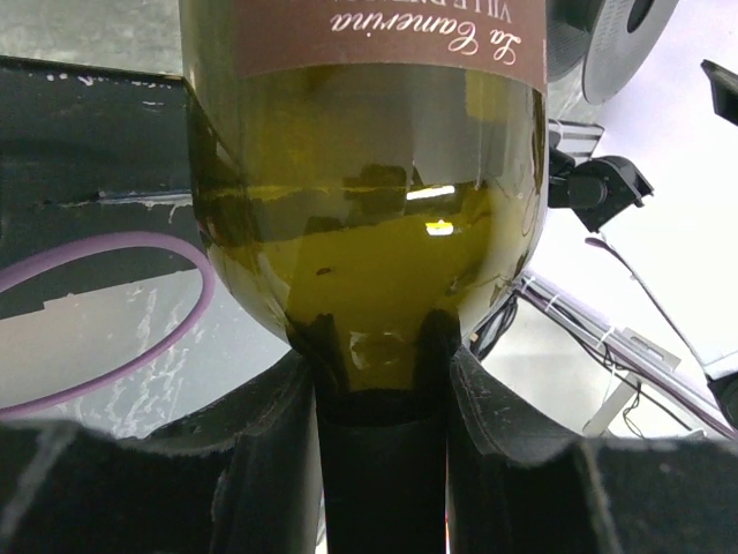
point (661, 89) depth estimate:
0.711 metres
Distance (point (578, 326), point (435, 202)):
0.820 metres
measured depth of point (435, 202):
0.084 metres
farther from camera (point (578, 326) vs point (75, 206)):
point (578, 326)
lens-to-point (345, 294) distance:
0.088 metres
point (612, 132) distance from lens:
0.772 metres
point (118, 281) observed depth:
0.302 metres
